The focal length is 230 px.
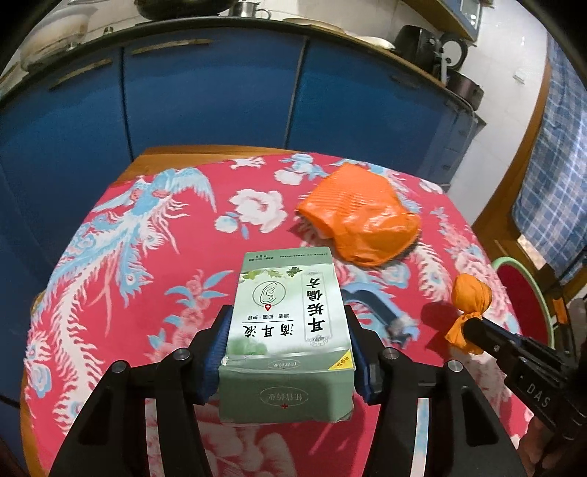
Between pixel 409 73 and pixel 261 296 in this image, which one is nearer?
pixel 261 296

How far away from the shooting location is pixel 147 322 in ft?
0.458

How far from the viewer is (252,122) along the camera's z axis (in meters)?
0.461

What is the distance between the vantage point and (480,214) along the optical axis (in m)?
1.028

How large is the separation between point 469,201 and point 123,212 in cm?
163.8

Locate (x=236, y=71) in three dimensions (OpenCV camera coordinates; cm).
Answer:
(-10.8, -36.8, 34.8)

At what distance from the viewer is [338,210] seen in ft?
0.633

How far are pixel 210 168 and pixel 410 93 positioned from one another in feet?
2.336

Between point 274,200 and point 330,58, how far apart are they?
1.447 ft

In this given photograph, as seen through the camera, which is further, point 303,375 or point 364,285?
point 364,285

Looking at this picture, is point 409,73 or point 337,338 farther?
point 409,73

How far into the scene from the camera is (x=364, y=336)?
0.295 ft

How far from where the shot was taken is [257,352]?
89 millimetres

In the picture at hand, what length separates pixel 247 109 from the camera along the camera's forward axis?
16.87 inches

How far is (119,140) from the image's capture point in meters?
0.330

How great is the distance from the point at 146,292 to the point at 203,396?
0.126m

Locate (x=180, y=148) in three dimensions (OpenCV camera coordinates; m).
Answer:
(-0.180, -0.171, 0.320)

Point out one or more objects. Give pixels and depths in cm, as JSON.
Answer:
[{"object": "red flowered tablecloth", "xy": [121, 257], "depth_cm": 17.1}, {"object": "pale green medicine box", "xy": [278, 293], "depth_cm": 11.6}]
